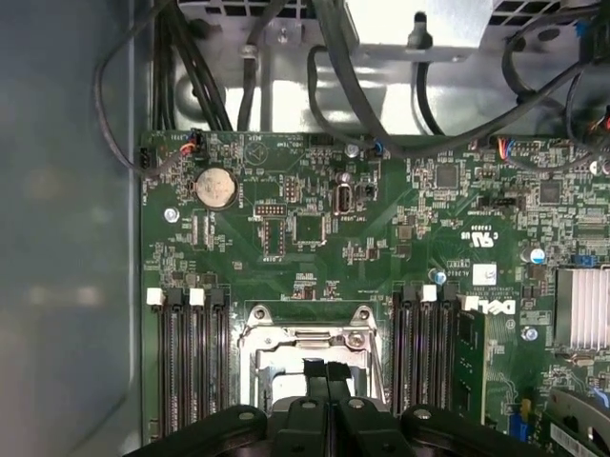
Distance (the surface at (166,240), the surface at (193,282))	2.7 centimeters.
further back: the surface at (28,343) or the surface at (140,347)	The surface at (140,347).
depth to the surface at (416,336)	20.3 centimeters.
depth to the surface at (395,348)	20.2 centimeters.
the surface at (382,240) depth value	20.4 centimeters.
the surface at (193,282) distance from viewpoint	19.9 centimeters.
